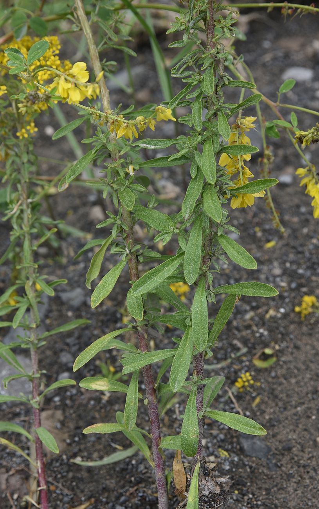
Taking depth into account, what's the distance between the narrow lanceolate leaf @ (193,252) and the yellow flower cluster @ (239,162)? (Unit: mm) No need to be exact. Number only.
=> 56
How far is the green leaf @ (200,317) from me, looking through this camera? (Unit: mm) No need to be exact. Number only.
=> 431
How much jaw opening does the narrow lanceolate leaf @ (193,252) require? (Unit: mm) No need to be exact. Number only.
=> 8
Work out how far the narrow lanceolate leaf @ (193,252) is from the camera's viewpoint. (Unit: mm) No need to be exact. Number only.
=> 425
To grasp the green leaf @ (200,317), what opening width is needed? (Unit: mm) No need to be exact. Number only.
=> 8
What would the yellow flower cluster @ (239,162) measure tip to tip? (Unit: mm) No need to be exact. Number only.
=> 48
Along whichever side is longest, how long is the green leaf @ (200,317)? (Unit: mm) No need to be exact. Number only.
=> 39
